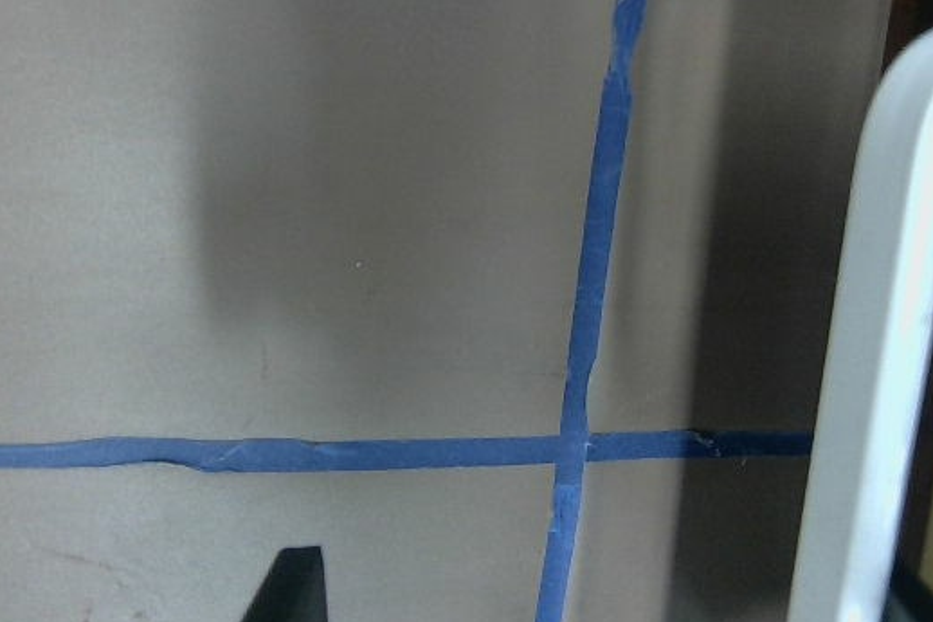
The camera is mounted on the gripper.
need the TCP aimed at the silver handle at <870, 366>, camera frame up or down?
Up
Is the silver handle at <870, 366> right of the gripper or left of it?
Right
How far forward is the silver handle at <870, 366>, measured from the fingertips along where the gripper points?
Around 0.2 inches
